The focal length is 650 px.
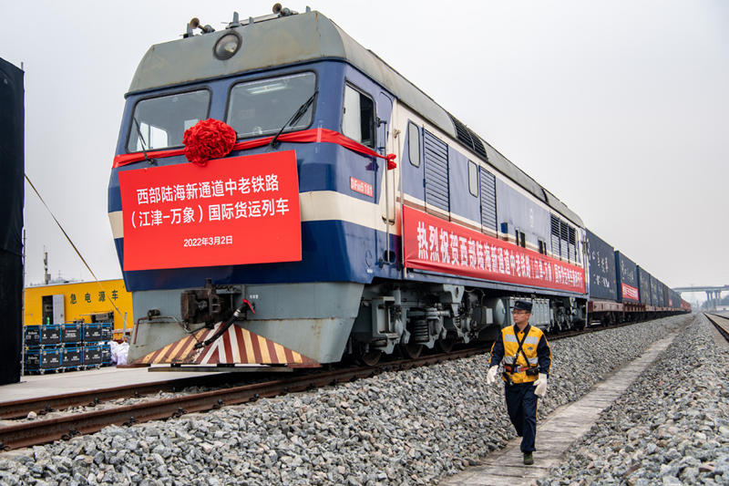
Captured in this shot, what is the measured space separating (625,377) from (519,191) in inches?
175

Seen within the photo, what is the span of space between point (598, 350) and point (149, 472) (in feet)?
43.8

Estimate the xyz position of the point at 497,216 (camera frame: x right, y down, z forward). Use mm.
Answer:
(2525, -500, 12203)

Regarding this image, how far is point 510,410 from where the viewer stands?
6.32m

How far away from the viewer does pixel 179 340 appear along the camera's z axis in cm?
715

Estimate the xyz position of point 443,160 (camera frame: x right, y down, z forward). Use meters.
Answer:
(1.17, -1.23, 9.60)

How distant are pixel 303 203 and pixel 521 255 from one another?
25.7ft

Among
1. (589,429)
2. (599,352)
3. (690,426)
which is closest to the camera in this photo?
(690,426)

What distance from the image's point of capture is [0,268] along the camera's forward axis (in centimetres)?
1059

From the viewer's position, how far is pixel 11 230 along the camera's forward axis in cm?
1083

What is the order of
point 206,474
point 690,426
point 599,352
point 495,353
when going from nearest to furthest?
point 206,474, point 690,426, point 495,353, point 599,352

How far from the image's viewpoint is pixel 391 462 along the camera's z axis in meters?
5.38

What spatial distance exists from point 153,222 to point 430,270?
3.50 m

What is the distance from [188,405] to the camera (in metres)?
5.73

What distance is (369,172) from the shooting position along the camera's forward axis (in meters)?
7.24

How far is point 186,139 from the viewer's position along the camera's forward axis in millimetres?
6863

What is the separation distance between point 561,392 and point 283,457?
6601 millimetres

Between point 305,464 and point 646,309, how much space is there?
136 feet

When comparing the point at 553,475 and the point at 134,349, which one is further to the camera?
the point at 134,349

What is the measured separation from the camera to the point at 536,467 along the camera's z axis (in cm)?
611

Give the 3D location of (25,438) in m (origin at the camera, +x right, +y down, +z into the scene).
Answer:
(-2.33, 1.34, 4.42)

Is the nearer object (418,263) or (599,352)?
(418,263)

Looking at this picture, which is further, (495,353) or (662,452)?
(495,353)
